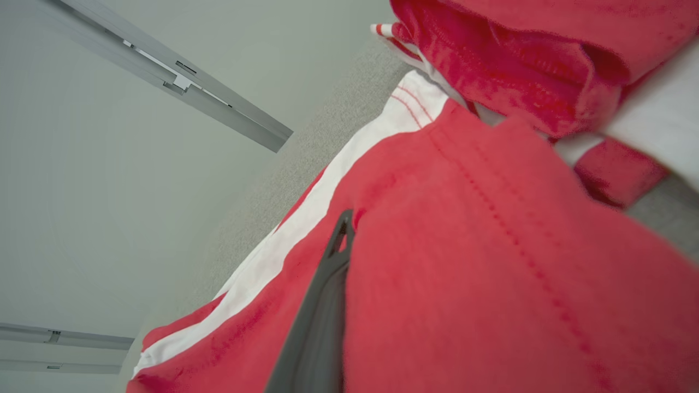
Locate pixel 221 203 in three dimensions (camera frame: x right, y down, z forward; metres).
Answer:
(-0.349, 0.024, 0.734)

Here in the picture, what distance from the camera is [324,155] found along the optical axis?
9.44 inches

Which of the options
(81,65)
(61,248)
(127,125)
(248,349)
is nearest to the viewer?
(248,349)

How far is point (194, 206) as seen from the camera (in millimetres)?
715

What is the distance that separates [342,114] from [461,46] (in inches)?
5.22

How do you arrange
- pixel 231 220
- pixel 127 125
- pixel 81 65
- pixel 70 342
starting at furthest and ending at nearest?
pixel 70 342 > pixel 127 125 > pixel 81 65 > pixel 231 220

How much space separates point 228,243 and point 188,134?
0.389 meters

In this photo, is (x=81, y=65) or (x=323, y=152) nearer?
(x=323, y=152)

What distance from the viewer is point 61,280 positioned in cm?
75.3

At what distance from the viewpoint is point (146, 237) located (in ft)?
2.425

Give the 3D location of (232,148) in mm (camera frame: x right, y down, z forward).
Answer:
(-278, -112, 640)

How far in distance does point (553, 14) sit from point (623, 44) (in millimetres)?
26

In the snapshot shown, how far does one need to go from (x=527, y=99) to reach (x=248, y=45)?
1.779 feet

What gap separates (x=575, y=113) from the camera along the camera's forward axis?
8.4 centimetres

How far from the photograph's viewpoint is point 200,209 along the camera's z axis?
72.8 centimetres

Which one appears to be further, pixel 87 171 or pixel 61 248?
pixel 61 248

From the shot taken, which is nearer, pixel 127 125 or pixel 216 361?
pixel 216 361

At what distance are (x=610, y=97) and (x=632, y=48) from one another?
1.4cm

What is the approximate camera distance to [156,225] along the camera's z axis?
2.371ft

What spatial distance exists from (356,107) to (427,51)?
93mm

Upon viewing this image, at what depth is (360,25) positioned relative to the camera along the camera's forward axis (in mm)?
533

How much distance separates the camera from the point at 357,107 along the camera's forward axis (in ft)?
0.773

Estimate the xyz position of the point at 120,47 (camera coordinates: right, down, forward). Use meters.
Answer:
(-0.408, -0.265, 0.462)
